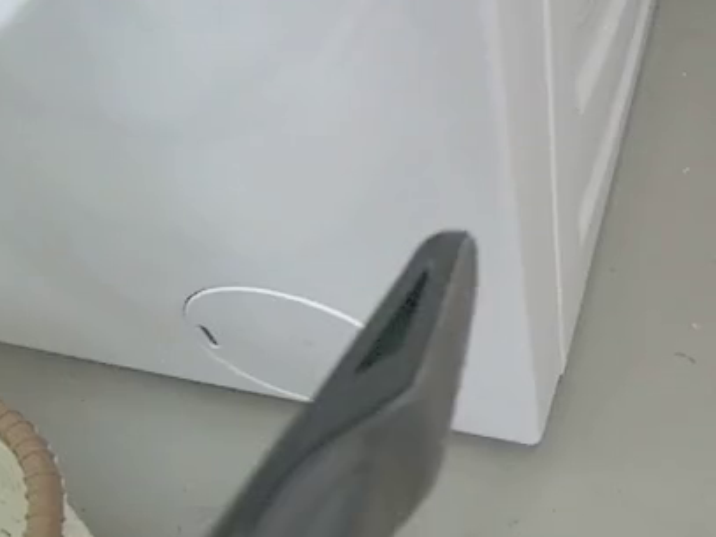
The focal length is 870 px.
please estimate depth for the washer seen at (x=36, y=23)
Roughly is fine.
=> 31 cm
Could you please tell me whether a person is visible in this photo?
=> No, nobody is visible.
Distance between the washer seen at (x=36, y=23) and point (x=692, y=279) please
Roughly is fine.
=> 39 cm
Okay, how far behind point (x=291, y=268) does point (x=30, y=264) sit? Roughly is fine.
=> 8 cm
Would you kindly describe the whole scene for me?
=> A white, boxy appliance stands on a plain grey floor, with a rounded access panel low on its front. A dark grey gripper finger reaches in from the bottom and covers part of that panel. At the lower left, part of a pale item with a brown, wrapped-looking rim is visible.
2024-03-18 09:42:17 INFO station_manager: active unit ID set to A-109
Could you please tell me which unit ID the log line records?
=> A-109
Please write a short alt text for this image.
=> A dark gripper finger in front of the lower corner of a white appliance on a grey floor.
